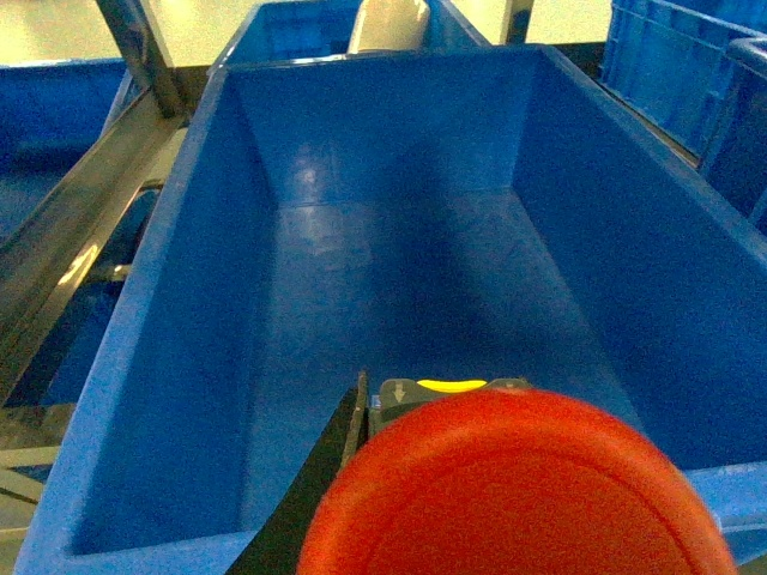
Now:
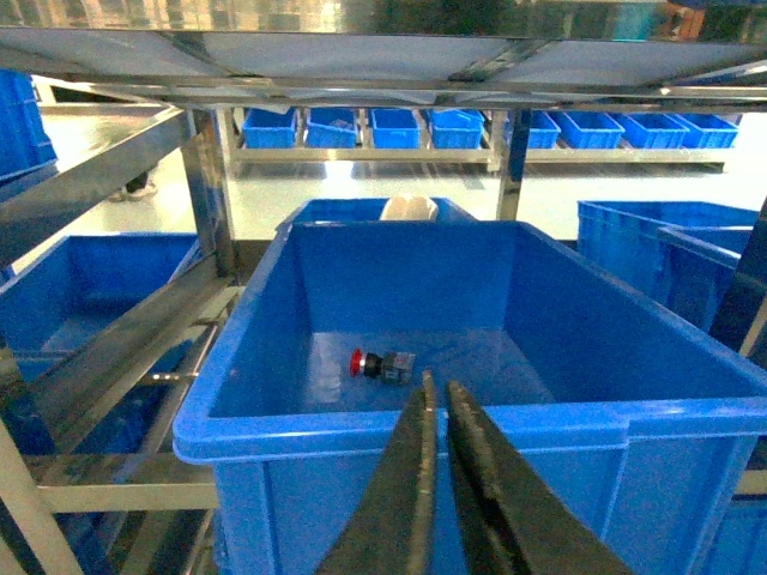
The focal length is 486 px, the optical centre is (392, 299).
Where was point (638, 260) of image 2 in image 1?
[686, 77]
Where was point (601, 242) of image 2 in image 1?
[638, 46]
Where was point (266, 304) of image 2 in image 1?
[188, 236]
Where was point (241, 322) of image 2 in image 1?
[140, 299]
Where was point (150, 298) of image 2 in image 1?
[74, 171]
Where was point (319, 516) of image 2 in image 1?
out of view
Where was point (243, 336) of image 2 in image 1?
[143, 329]
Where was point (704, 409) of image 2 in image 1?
out of view
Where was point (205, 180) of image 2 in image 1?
out of view
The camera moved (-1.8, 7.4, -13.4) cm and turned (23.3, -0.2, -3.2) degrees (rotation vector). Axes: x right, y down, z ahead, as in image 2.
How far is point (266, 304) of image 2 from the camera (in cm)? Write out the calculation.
Match in image 1: (188, 236)
Lens distortion: small
Corrected for the turn = (188, 236) rotated by (-23.3, 0.2, 3.2) degrees = (183, 426)
Shift in y = 426 − 304 = 122 px
Pixels from centre = 426 − 299 = 127 px
Depth = (focal length × move down − pixels from centre × move ahead) / shift = (486 × 7.4 − 127 × (-13.4)) / 122 = (3596.4 − (-1701.8)) / 122 = 5298.2 / 122 = 43.4 cm
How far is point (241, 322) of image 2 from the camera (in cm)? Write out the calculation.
Match in image 1: (140, 299)
Lens distortion: small
Corrected for the turn = (140, 299) rotated by (-23.3, 0.2, 3.2) degrees = (116, 492)
Shift in y = 492 − 322 = 170 px
Pixels from centre = 492 − 299 = 193 px
Depth = (focal length × move down − pixels from centre × move ahead) / shift = (486 × 7.4 − 193 × (-13.4)) / 170 = (3596.4 − (-2586.2)) / 170 = 6182.6 / 170 = 36.4 cm
